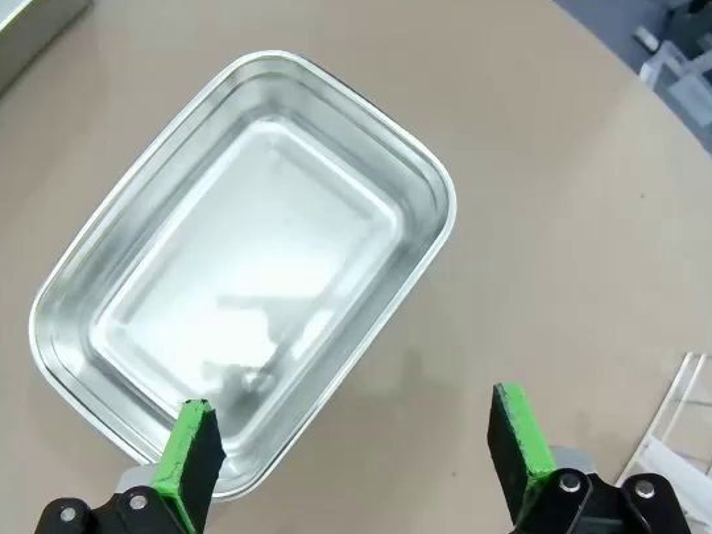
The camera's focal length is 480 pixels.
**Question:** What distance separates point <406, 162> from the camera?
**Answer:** 22.8 cm

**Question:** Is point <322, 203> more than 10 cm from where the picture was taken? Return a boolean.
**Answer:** True

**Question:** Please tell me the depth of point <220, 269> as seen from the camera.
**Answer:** 24.2 cm

